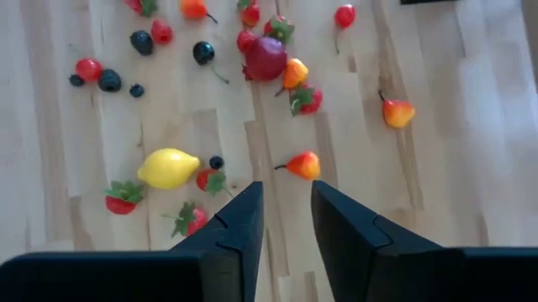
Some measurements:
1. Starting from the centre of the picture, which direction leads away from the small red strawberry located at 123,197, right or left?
right
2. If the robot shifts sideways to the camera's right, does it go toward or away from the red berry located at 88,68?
away from
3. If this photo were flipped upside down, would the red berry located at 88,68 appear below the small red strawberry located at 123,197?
yes
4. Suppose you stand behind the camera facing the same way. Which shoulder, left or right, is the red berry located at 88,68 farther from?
right
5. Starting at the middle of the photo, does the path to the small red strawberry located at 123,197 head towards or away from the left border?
towards
